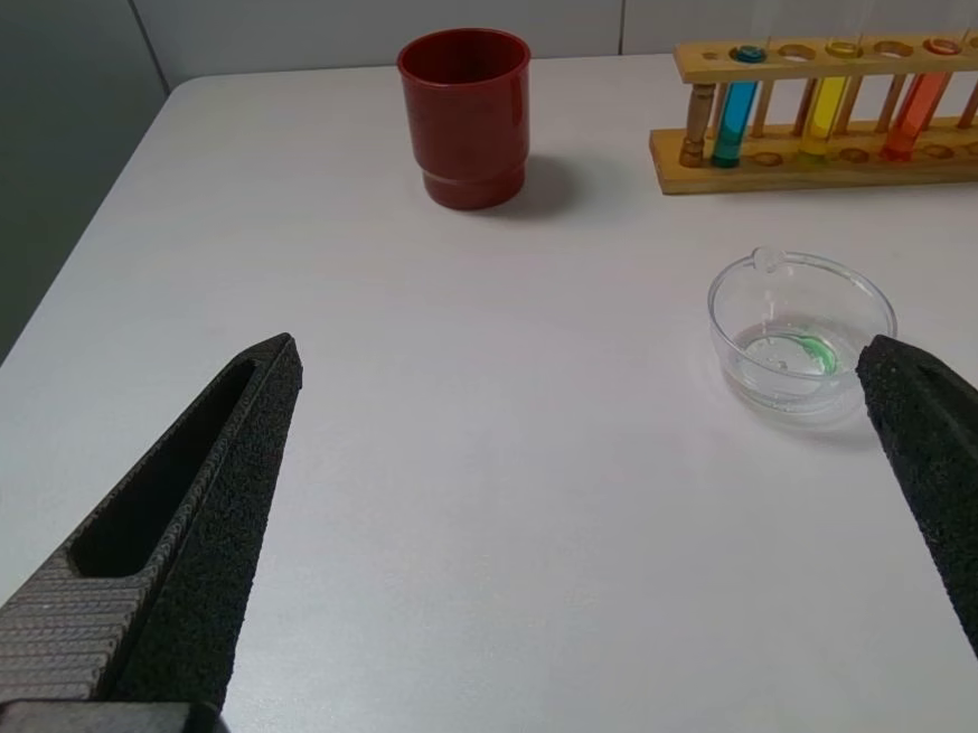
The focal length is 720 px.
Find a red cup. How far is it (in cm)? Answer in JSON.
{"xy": [461, 64], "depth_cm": 47.8}
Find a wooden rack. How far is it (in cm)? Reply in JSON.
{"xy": [962, 148], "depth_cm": 49.0}
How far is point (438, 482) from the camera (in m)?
0.338
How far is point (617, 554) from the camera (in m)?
0.310
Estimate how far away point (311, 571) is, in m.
0.311
